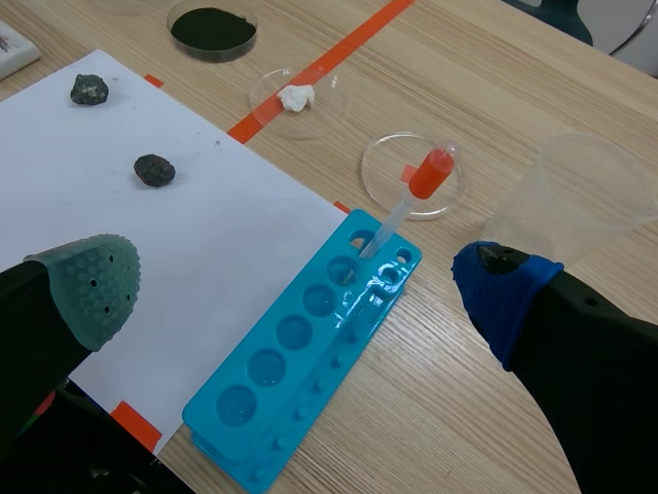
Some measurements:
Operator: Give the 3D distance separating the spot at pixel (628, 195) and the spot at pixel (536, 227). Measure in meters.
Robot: 0.065 m.
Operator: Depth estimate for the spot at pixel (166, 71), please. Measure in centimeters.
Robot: 37.3 cm.
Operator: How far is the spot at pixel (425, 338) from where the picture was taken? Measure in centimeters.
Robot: 28.8 cm.
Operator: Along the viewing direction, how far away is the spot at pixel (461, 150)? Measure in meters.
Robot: 0.372 m.
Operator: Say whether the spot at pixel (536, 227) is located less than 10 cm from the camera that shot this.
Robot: No.
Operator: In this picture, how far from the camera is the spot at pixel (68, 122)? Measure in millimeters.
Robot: 332 mm.
